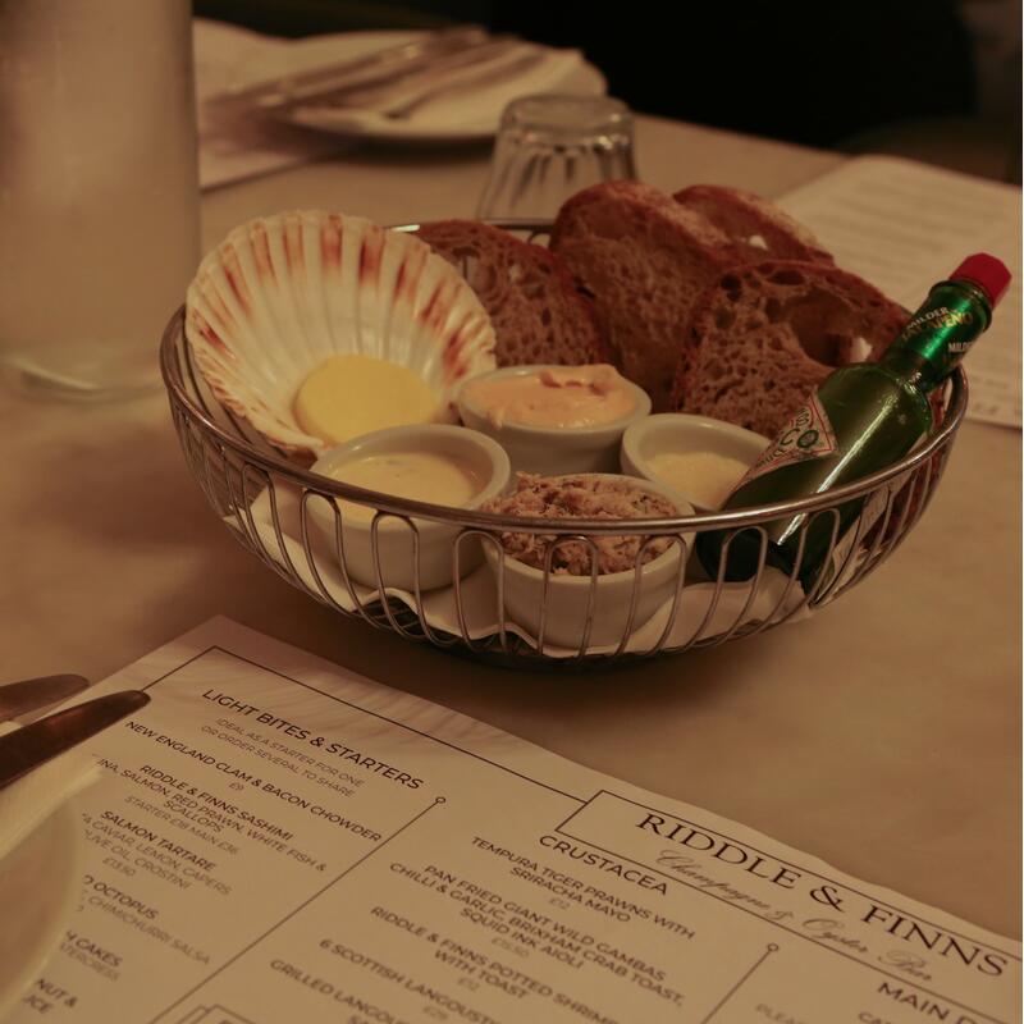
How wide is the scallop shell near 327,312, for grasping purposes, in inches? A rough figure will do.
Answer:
4 inches
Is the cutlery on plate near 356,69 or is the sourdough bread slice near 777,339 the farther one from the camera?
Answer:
the cutlery on plate
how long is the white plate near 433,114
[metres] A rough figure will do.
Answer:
0.19 metres
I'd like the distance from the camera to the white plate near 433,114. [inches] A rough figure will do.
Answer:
44 inches
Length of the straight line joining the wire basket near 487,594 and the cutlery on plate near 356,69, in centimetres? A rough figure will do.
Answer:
60 centimetres
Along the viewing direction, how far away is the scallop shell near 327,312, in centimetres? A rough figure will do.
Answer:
74 centimetres
